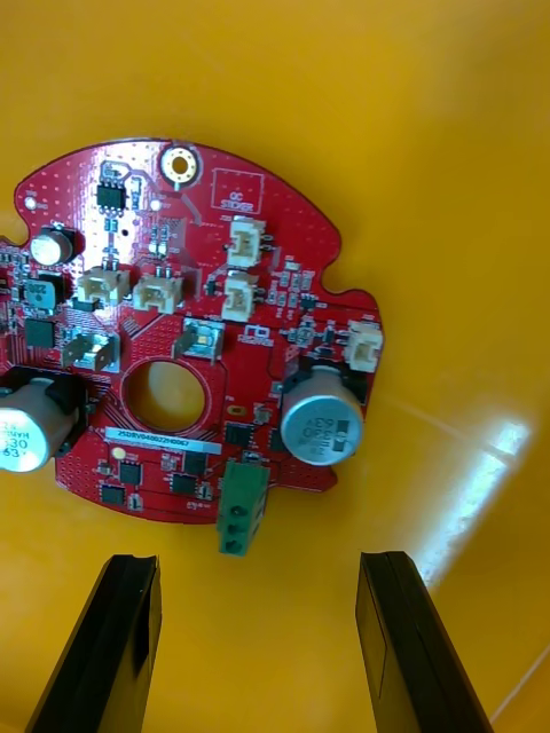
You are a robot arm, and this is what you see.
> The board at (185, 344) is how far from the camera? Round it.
4 inches
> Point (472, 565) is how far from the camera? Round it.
5 inches
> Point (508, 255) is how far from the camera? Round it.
4 inches
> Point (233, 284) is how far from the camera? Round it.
3 inches
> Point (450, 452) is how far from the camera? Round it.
4 inches
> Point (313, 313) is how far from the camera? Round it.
4 inches
